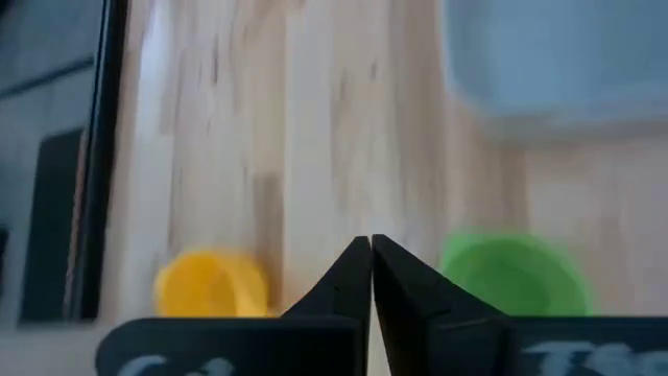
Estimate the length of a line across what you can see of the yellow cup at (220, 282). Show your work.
True size ≈ 8.2 cm
Opposite edges: (156, 282), (266, 282)
Apparent size = 266 - 156 = 110 px
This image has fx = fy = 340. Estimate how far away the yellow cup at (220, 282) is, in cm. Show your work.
Distance from the camera = focal length * true size / apparent size = 340 * 8.2 / 110 = 25.3 cm
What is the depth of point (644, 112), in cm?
18.7
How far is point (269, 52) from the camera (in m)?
0.304
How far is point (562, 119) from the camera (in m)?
0.203
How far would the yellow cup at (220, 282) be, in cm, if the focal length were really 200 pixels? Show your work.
Distance from the camera = focal length * true size / apparent size = 200 * 8.2 / 110 = 14.9 cm
